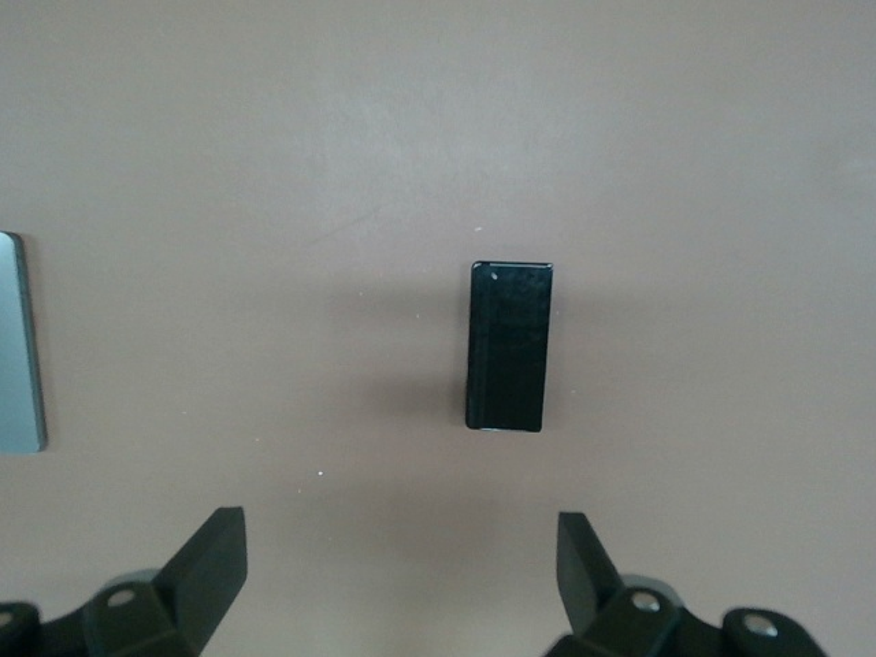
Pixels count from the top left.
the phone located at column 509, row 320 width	0.069 m
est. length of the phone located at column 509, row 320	0.154 m
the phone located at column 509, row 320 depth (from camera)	0.477 m
